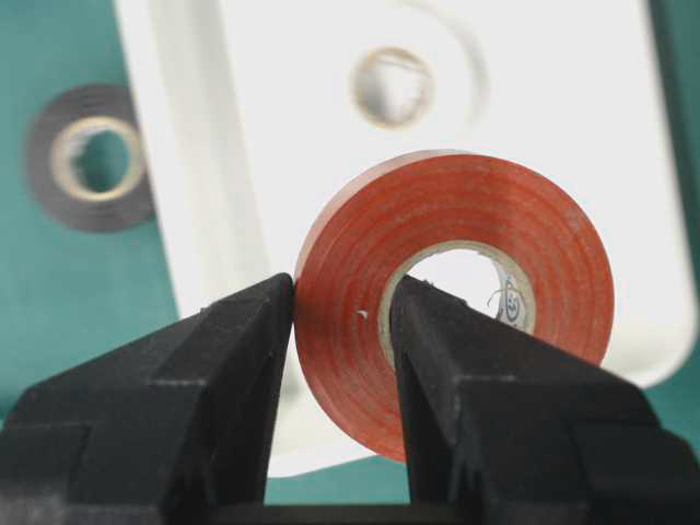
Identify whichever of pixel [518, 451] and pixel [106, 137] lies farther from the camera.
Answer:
Pixel [106, 137].
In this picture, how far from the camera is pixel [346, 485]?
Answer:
13.6 inches.
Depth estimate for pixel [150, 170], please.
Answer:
12.4 inches.
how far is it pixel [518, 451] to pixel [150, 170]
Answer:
10.6 inches.
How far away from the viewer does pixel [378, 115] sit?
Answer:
12.7 inches.
